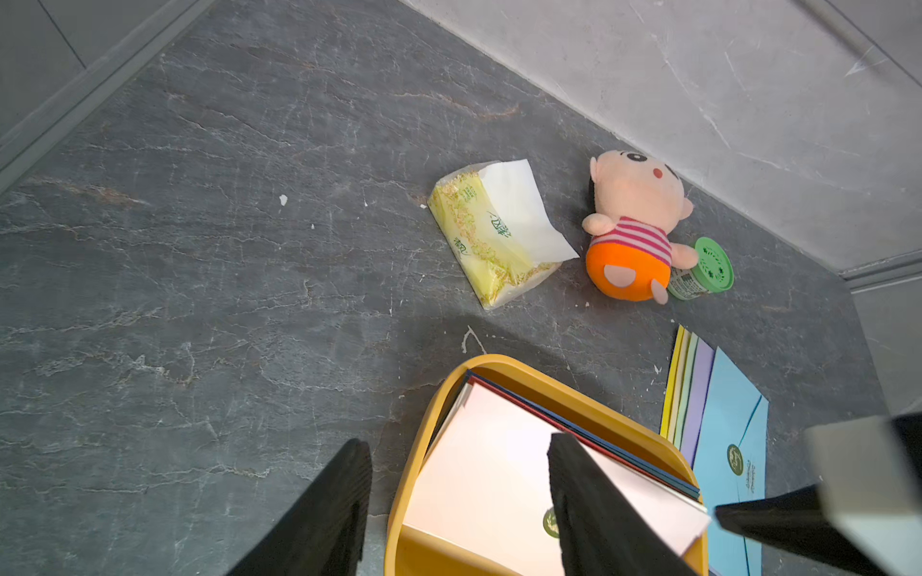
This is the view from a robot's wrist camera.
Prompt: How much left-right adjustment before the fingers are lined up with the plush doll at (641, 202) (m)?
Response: right 0.201m

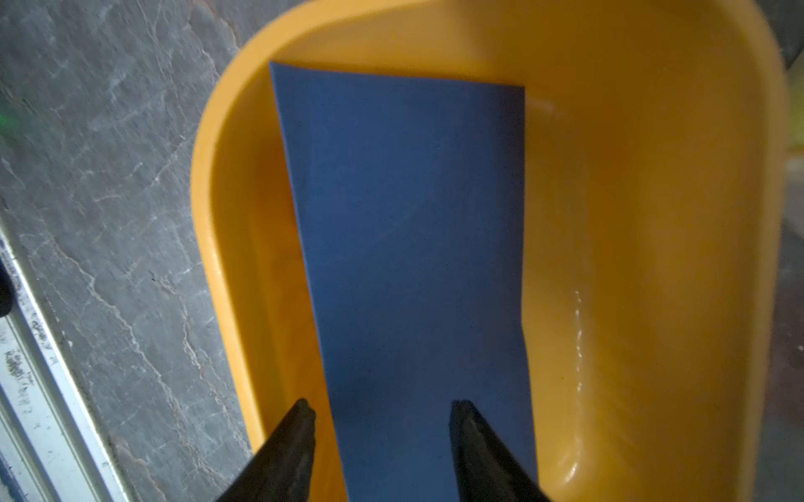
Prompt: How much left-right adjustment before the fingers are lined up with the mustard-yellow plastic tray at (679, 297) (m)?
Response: right 0.107m

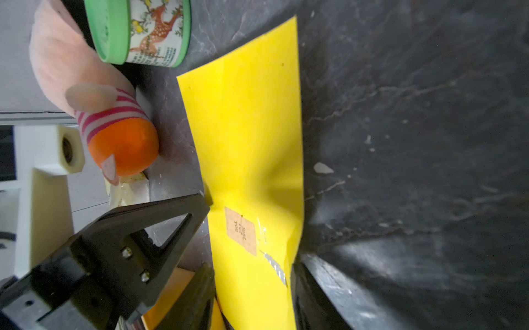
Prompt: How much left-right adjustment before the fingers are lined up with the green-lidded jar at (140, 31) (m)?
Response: left 0.076m

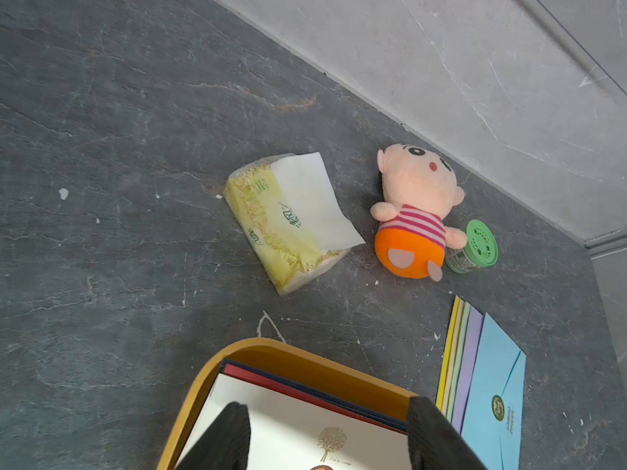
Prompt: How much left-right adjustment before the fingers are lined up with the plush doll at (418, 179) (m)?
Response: right 0.113m

